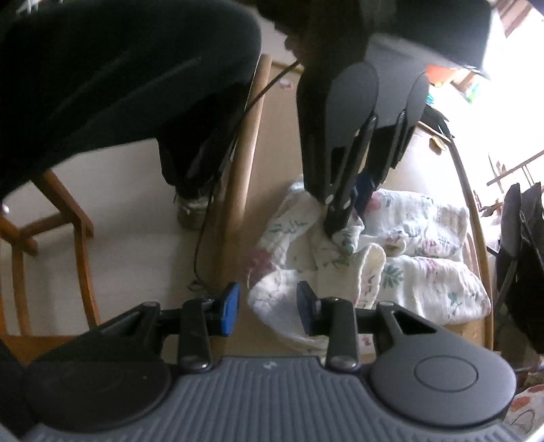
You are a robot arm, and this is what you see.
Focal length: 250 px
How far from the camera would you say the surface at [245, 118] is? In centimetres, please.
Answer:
approximately 23.4 cm
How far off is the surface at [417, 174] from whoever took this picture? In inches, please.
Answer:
approximately 11.6 in
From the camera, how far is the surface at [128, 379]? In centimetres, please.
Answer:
approximately 4.3 cm
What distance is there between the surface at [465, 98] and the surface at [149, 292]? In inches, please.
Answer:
approximately 125.7 in
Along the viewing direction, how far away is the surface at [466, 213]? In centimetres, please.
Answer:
approximately 26.0 cm
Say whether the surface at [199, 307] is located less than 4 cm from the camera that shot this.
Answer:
no
